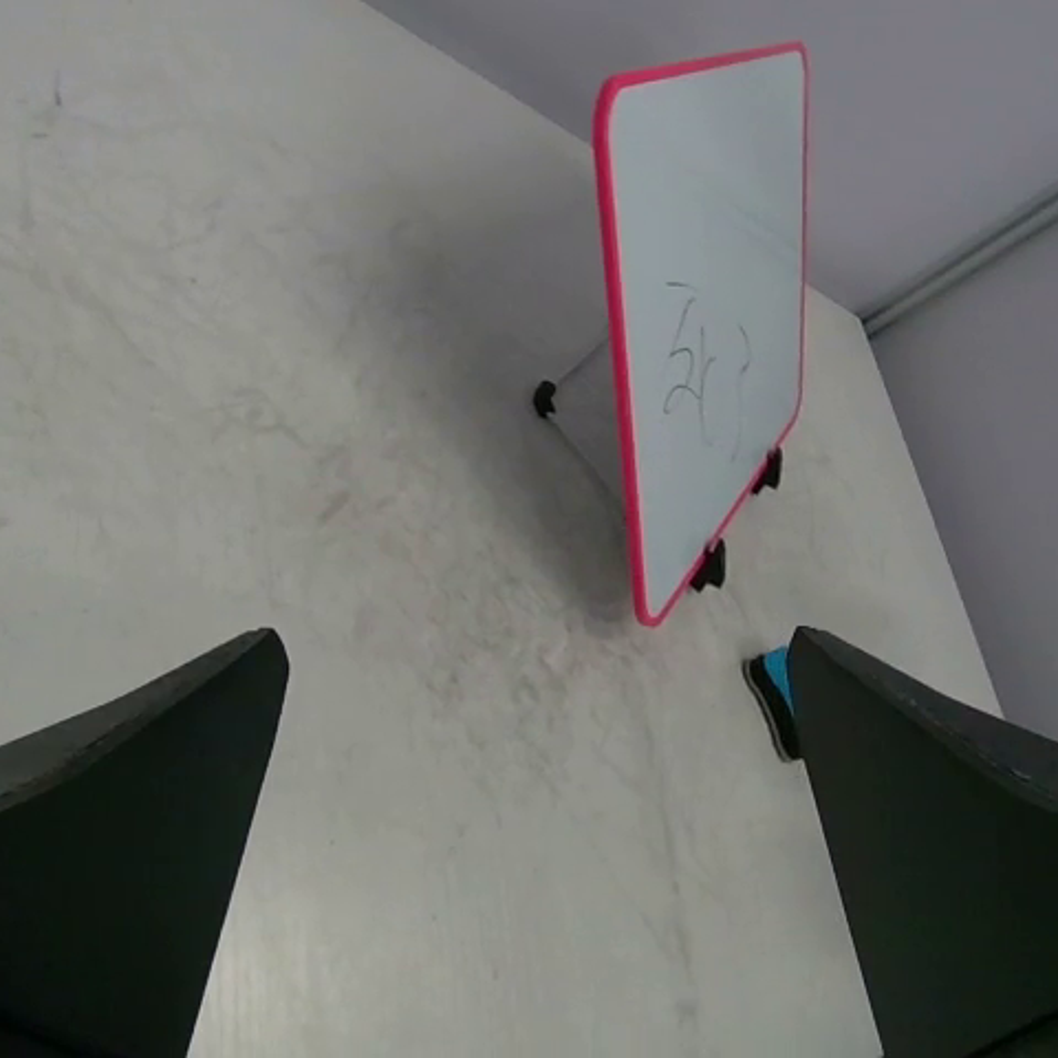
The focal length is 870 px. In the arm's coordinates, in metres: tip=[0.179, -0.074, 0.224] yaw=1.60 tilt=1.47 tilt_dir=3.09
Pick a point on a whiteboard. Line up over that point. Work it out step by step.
Whiteboard: at (697, 142)
Going straight down, the gripper lands at: (149, 856)
Error right in the image: about 0.149 m
Error up in the image: about 0.352 m
Image right, in the arm's axes = (cos(yaw), sin(yaw)) = (cos(1.60), sin(1.60)) = (-0.029, 1.000)
Image up, in the arm's axes = (-sin(yaw), cos(yaw)) = (-1.000, -0.029)
Move = error right * image right + error up * image up = 0.149 * (-0.029, 1.000) + 0.352 * (-1.000, -0.029) = (-0.356, 0.139) m
New position = tip + move = (0.179, -0.074) + (-0.356, 0.139) = (-0.177, 0.065) m
Distance to move = sqrt((-0.356)^2 + 0.139^2) = 0.382 m
Lined up before the move (within 0.02 m)? 0.382 >= 0.02, so no
